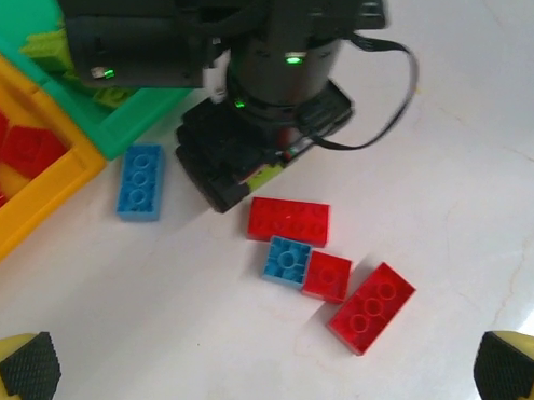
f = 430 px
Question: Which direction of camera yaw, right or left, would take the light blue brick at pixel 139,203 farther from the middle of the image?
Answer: Right.

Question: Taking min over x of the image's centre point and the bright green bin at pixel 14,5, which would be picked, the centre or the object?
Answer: The object.

